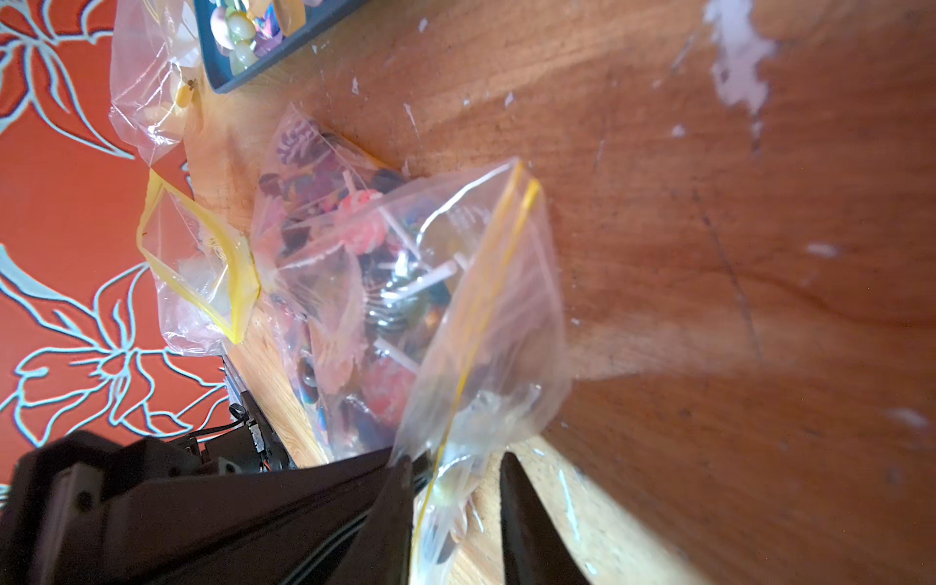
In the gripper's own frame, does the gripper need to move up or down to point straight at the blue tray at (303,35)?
Up.
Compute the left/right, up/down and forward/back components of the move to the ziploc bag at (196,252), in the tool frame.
24.8 centimetres to the left, 2.4 centimetres down, 22.3 centimetres forward.
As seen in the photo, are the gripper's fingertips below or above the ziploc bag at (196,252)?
Below.
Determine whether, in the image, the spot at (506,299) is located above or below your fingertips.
Above.
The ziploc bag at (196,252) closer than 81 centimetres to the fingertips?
Yes.
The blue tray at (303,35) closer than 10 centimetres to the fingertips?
No.
